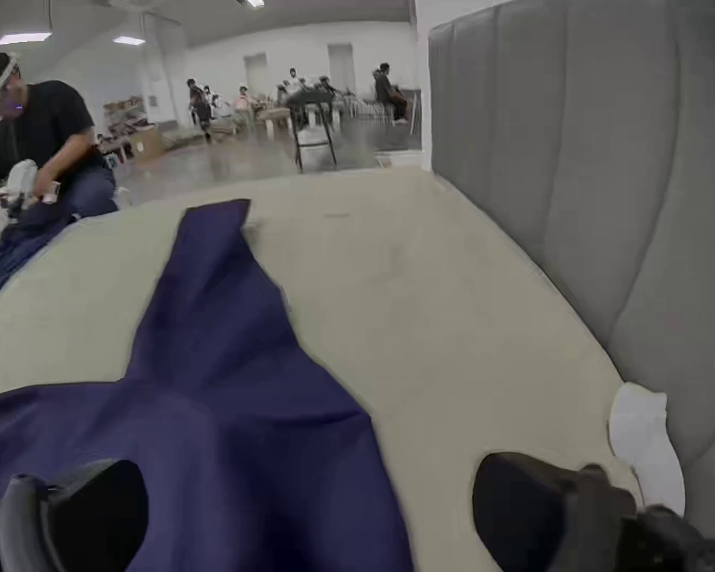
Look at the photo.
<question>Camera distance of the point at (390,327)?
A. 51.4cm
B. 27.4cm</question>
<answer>B</answer>
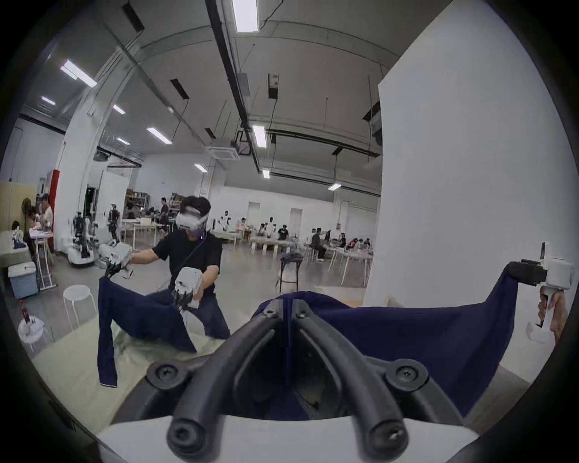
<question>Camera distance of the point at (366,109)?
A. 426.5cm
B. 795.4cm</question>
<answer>A</answer>
